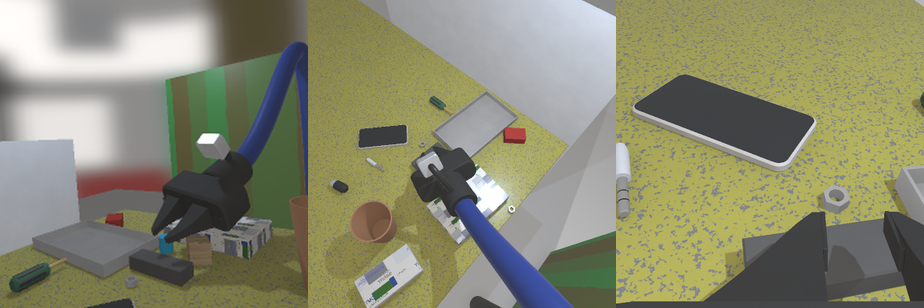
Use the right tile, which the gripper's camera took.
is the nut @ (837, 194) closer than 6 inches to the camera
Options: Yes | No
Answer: No
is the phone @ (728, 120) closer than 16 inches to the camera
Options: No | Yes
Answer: Yes
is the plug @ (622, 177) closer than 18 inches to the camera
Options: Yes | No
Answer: Yes
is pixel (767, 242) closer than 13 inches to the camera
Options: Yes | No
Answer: Yes
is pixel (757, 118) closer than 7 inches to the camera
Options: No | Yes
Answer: No
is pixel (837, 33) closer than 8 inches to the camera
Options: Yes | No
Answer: No
